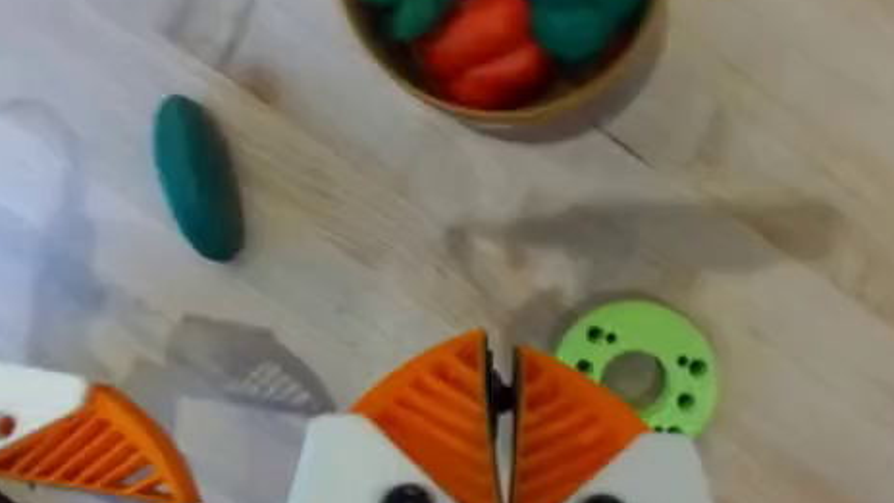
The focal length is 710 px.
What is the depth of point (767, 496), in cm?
40.6
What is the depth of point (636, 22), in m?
0.302
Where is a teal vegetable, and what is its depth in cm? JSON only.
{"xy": [187, 143], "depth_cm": 36.9}
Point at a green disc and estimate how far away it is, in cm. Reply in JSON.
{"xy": [629, 328], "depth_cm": 37.9}
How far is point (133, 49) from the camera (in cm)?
39.4
